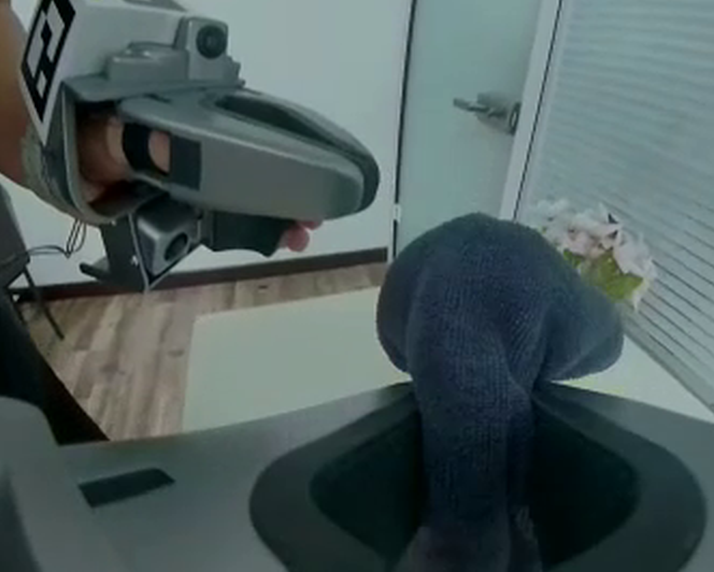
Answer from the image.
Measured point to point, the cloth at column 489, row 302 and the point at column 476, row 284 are 6 millimetres apart.
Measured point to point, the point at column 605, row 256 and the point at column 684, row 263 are 136 millimetres apart.
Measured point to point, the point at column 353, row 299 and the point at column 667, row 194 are 497 millimetres apart.
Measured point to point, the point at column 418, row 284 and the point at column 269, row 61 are 1458 millimetres apart.
